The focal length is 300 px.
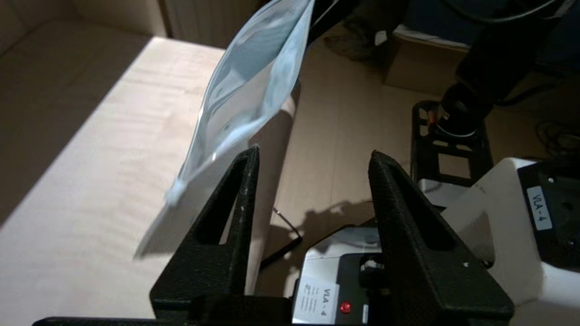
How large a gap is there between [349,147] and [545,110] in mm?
1075

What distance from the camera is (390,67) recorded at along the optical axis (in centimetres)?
144.1

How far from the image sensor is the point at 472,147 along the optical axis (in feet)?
1.925

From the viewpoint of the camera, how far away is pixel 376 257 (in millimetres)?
806

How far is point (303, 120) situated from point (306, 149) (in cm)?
16.5

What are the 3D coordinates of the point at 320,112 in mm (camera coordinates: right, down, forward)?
(150, -275, 1423)

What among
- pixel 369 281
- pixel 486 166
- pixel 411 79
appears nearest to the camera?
pixel 486 166

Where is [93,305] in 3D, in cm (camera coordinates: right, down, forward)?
(-14.8, 10.3, 22.1)

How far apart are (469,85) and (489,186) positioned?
276 mm

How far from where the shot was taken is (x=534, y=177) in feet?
0.845

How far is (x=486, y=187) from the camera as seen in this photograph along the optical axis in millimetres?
317

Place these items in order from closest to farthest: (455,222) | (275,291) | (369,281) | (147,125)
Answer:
(147,125), (455,222), (369,281), (275,291)

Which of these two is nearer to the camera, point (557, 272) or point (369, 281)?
point (557, 272)

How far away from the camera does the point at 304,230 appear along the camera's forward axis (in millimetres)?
1096

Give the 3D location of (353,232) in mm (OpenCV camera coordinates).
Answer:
(181, 180, 832)

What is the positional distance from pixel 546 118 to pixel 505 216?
5.607ft

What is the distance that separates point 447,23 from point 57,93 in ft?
4.301

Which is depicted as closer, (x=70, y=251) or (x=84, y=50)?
(x=70, y=251)

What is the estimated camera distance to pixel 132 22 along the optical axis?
395mm

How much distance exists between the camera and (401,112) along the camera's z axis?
58.16 inches

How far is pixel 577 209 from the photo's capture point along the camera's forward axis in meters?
0.231

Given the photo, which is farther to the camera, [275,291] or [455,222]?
[275,291]

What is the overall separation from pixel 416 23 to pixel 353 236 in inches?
36.46
